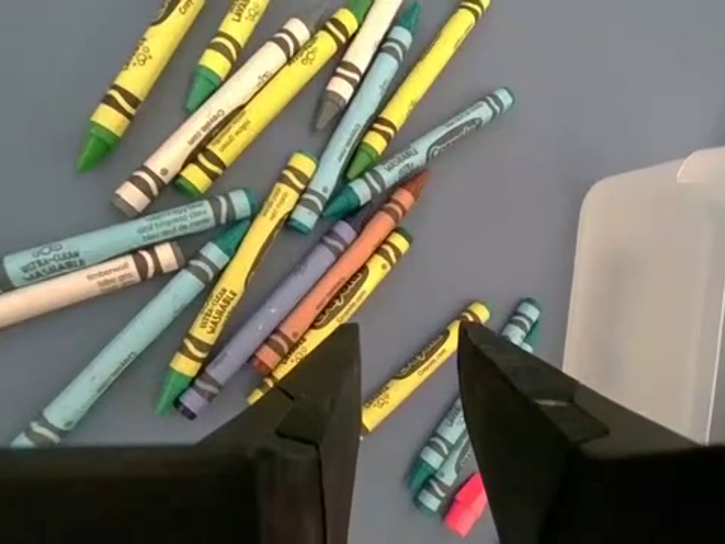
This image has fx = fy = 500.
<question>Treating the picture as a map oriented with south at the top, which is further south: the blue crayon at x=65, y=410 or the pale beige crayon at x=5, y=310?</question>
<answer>the pale beige crayon</answer>
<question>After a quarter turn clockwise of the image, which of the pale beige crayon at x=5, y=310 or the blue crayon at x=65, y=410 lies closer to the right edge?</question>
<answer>the pale beige crayon</answer>
